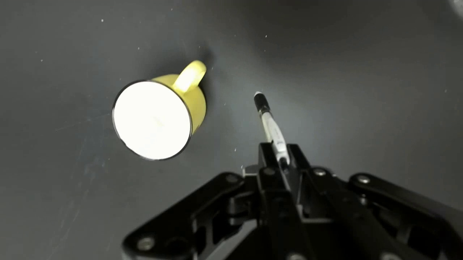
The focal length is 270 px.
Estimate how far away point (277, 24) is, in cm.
32.6
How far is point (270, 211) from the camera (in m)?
0.092
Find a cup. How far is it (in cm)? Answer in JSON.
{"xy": [160, 103], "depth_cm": 29.6}
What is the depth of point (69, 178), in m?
0.462
